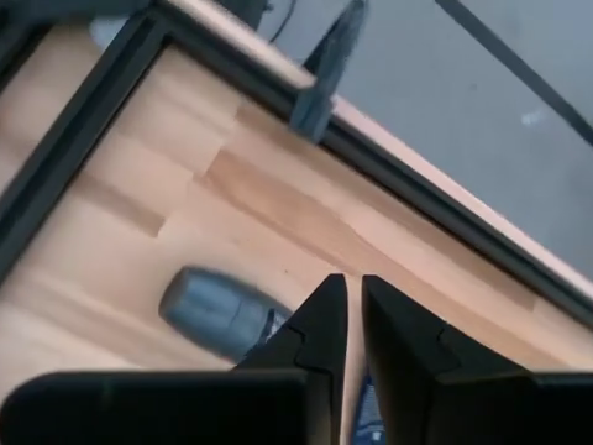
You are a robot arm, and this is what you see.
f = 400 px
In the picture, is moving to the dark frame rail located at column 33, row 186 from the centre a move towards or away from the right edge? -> away from
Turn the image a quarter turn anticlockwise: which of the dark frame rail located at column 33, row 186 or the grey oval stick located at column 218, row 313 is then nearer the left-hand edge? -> the dark frame rail
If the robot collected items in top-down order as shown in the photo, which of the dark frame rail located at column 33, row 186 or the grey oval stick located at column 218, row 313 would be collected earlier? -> the dark frame rail
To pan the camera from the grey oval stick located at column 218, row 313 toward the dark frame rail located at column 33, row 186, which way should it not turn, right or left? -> right
